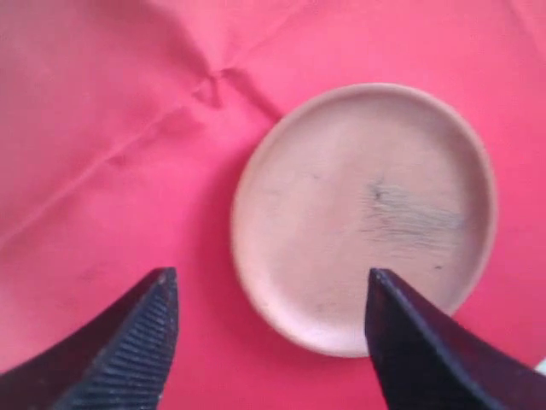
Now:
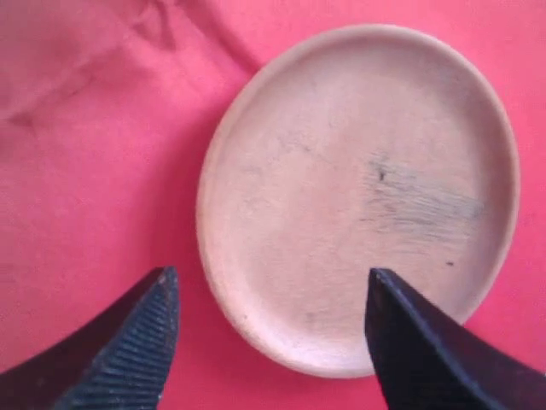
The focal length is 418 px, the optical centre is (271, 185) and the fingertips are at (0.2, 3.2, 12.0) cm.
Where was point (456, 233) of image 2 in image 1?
[443, 242]
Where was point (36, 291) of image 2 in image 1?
[119, 281]
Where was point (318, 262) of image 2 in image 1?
[326, 263]
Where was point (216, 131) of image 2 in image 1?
[247, 165]
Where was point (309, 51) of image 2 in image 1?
[318, 104]
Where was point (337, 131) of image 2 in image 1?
[341, 162]
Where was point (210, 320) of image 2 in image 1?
[240, 308]
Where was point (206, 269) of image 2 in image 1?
[236, 267]
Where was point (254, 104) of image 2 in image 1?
[276, 144]
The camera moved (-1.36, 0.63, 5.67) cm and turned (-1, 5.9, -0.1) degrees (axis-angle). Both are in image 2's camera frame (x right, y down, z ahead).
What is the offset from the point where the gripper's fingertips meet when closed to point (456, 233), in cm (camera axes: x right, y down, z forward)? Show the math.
In image 1: (443, 242)
Lens distortion: small
Without the rotation = (443, 242) rotated by (1, -5.9, 0.1) degrees = (394, 233)
Parallax in x = 394 - 456 = -62 px
Pixels from centre = 394 - 271 = 123 px
Depth = (focal length × move right - pixels from centre × move ahead) / parallax = (418 × (-1.36) - 123 × 5.67) / (-62) = (-568.48 - 697.41) / (-62) = -1265.89 / (-62) = 20.4 cm
Right of the camera = (x - centre x) × depth / focal length = (456 - 271) × 20.4 / 418 = 9.0 cm
Down from the camera = (y - centre y) × depth / focal length = (233 - 185) × 20.4 / 418 = 2.3 cm
From the fingertips = (right, down, depth) - fingertips = (9.0, 2.3, 20.4) - (0.2, 3.2, 12.0) = (8.8, -0.9, 8.4) cm
Is that point where the fingertips would close? no
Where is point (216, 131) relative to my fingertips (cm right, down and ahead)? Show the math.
In image 1: (247, 165)
Lens distortion: small
Without the rotation = (247, 165) rotated by (1, -5.9, 0.1) degrees = (203, 157)
Parallax in y = 157 - 131 = 26 px
Pixels from centre = 157 - 185 = -28 px
Depth = (focal length × move down - pixels from centre × move ahead) / parallax = (418 × 0.63 - (-28) × 5.67) / 26 = (263.34 - (-158.76)) / 26 = 422.1 / 26 = 16.2 cm
Right of the camera = (x - centre x) × depth / focal length = (216 - 271) × 16.2 / 418 = -2.1 cm
Down from the camera = (y - centre y) × depth / focal length = (131 - 185) × 16.2 / 418 = -2.1 cm
From the fingertips = (right, down, depth) - fingertips = (-2.1, -2.1, 16.2) - (0.2, 3.2, 12.0) = (-2.3, -5.3, 4.2) cm
Is that point where the fingertips would close? no
